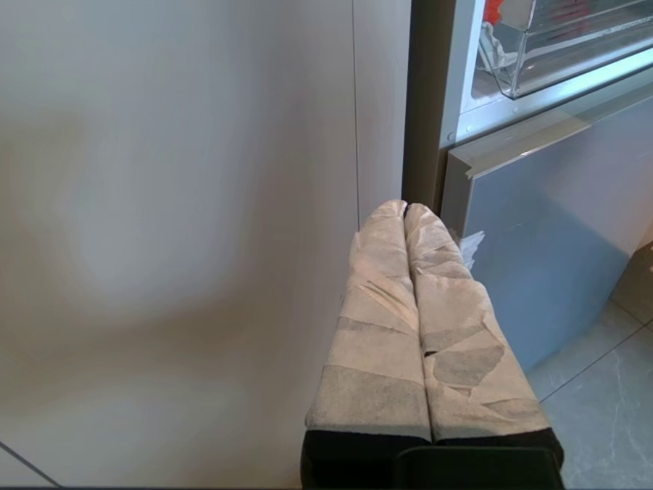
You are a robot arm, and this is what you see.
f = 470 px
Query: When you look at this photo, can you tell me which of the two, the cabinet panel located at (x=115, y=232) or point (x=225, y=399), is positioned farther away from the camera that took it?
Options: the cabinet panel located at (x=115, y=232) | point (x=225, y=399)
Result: point (x=225, y=399)
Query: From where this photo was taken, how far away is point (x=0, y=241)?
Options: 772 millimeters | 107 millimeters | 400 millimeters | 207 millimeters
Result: 400 millimeters
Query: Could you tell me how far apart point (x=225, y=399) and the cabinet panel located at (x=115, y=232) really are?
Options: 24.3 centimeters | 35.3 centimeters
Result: 35.3 centimeters
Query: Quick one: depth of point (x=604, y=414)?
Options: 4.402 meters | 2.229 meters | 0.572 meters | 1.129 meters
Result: 1.129 meters
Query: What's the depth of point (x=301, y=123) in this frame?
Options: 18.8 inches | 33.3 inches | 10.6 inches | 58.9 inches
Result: 18.8 inches
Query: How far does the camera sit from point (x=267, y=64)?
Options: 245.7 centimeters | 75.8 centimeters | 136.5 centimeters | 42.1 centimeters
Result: 42.1 centimeters
